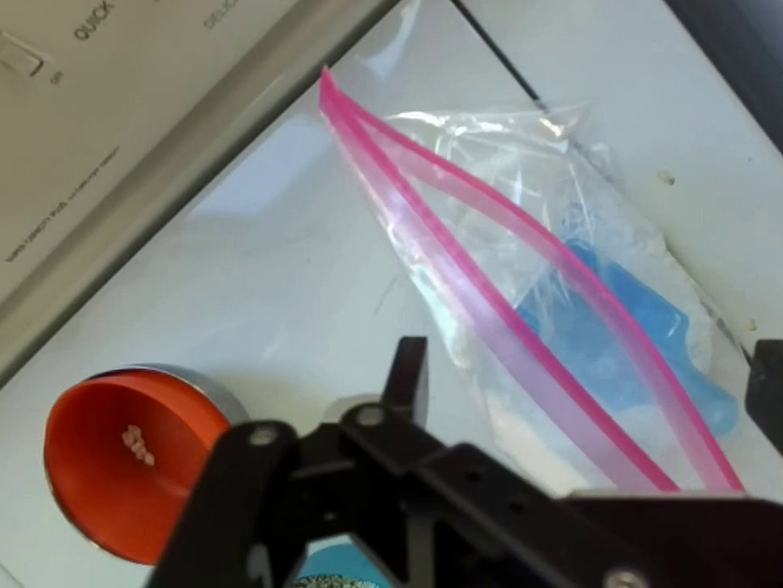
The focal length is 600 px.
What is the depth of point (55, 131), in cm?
29.6
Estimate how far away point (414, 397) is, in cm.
12.7
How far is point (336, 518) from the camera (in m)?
0.12
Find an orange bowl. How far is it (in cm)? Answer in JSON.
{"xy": [98, 483], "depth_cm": 37.3}
